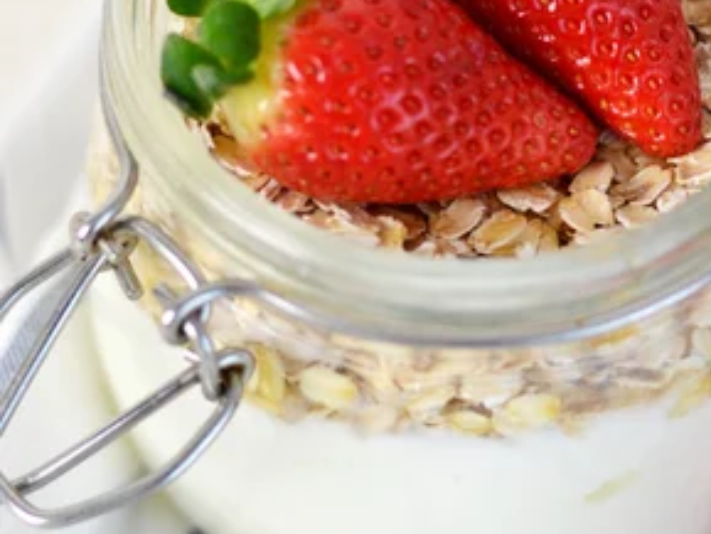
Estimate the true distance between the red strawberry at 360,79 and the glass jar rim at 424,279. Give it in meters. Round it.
I get 0.03 meters.
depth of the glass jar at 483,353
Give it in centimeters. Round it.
Somewhere near 36 centimeters.
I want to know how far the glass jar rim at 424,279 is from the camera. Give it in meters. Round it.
Roughly 0.35 meters.
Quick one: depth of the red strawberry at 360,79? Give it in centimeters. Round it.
36 centimeters from the camera.
